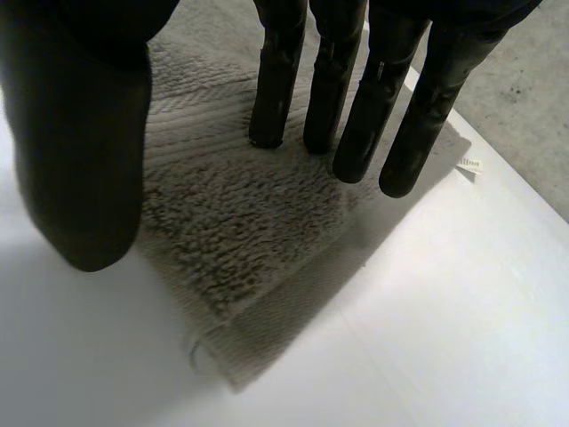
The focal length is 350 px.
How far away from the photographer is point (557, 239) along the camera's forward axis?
42.4cm

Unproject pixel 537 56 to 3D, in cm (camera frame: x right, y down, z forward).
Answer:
(37.2, -22.4, 50.4)

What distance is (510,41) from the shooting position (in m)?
0.523

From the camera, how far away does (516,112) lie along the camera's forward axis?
53.1cm

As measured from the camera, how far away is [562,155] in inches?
19.80

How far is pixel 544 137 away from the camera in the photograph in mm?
513

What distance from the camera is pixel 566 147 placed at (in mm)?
498

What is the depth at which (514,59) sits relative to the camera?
20.57 inches

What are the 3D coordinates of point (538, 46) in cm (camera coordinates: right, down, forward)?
(37.2, -23.7, 50.2)

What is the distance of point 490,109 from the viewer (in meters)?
0.553

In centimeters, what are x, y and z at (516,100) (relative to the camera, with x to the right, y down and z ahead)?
(35.8, -16.9, 52.9)

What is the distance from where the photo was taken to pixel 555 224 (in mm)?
470

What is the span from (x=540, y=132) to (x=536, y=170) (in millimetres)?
57
